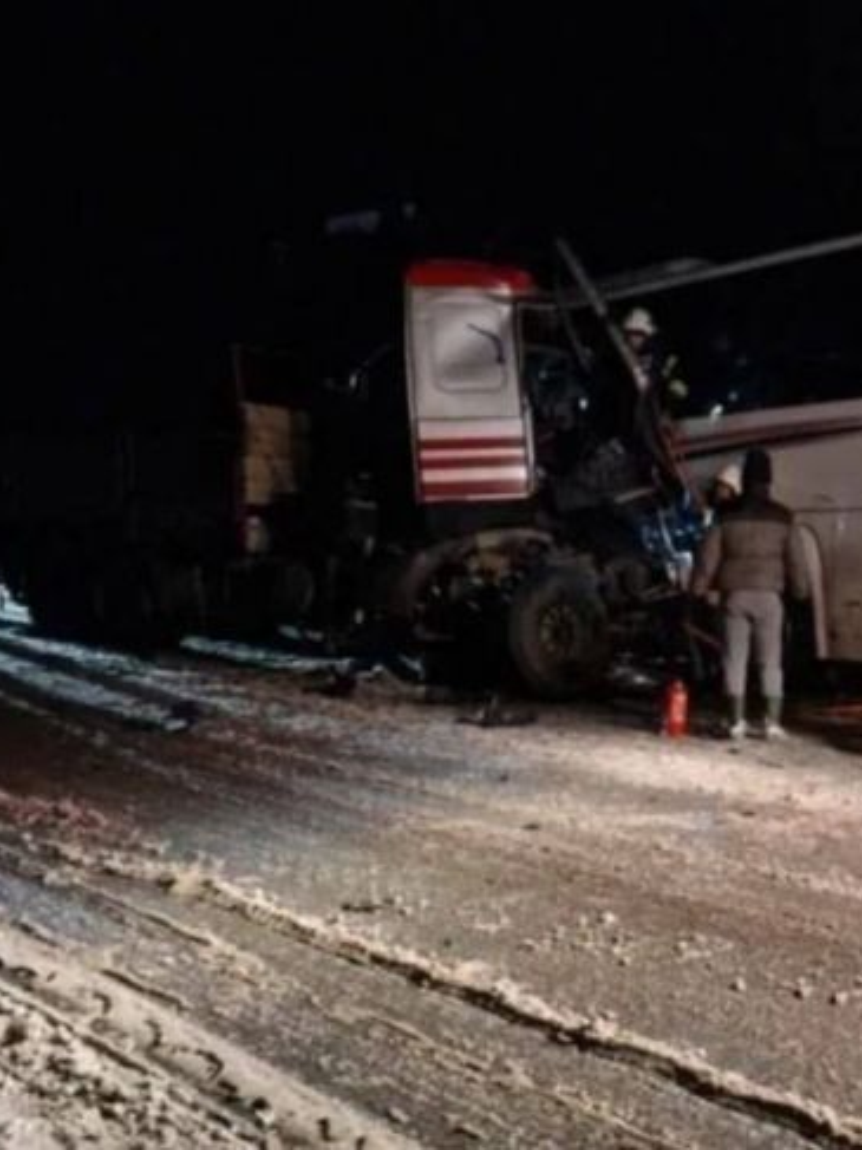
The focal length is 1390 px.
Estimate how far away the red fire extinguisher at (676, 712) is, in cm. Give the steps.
Endpoints: (677, 679), (673, 737)
Actual span ≈ 36.3 cm
Span in the image = sqrt((677 - 673)^2 + (737 - 679)^2) = 58 px
Depth = focal length * actual span / span in the image = 1390 * 36.3 / 58 = 869.9 cm
